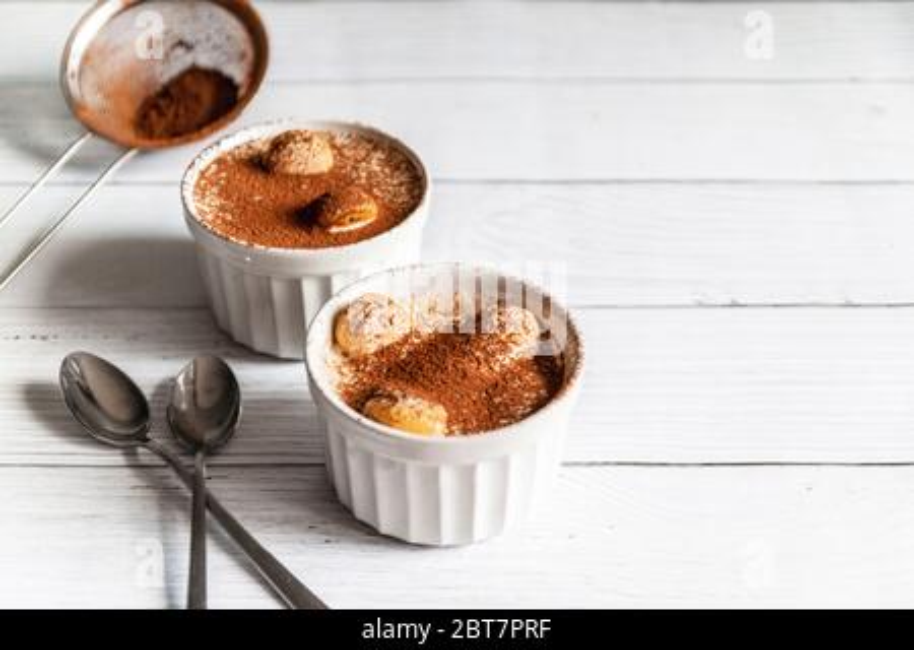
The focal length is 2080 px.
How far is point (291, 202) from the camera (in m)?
0.749
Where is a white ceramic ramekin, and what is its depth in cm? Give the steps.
Position in the image: (437, 464)
Endpoints: (311, 330), (527, 514)
Size in pixels = sqrt((527 - 311)^2 + (514 - 330)^2) = 284 px
True size: about 8.9 cm
Distance = focal length * true size / size in pixels = 2080 * 8.9 / 284 = 65.2 cm
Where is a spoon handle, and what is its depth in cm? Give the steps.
Position in the image: (248, 543)
Endpoints: (151, 441), (311, 608)
Size in pixels = sqrt((311 - 151)^2 + (608 - 441)^2) = 231 px
True size: about 7.2 cm
Distance = focal length * true size / size in pixels = 2080 * 7.2 / 231 = 64.8 cm
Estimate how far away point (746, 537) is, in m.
0.676
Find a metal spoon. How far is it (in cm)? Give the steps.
Position in the image: (133, 427)
Endpoints: (63, 360), (313, 608)
Size in pixels = sqrt((313 - 63)^2 + (608 - 360)^2) = 352 px
True size: about 12.0 cm
Distance = focal length * true size / size in pixels = 2080 * 12.0 / 352 = 70.9 cm
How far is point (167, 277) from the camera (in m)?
0.793
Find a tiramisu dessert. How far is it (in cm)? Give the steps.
Position in the image: (441, 364)
Endpoints: (332, 354), (561, 374)
Size in pixels = sqrt((561 - 332)^2 + (374 - 354)^2) = 230 px
True size: about 7.5 cm
Distance = focal length * true size / size in pixels = 2080 * 7.5 / 230 = 67.8 cm
